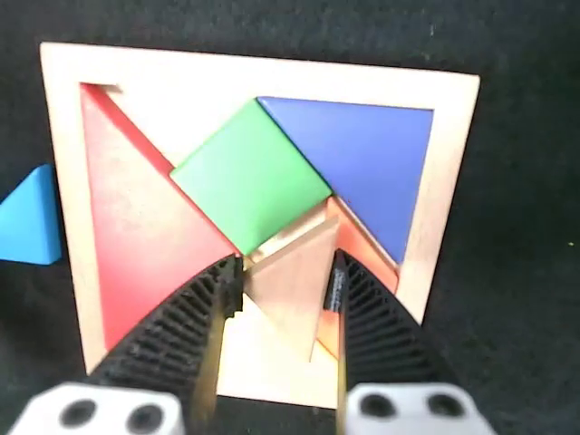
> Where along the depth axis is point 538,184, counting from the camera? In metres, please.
0.122 m
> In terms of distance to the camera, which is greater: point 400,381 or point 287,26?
point 287,26
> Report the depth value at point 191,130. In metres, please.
0.124 m
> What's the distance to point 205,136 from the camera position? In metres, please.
0.124 m
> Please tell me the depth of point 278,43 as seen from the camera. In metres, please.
0.114 m
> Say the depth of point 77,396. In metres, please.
0.076 m
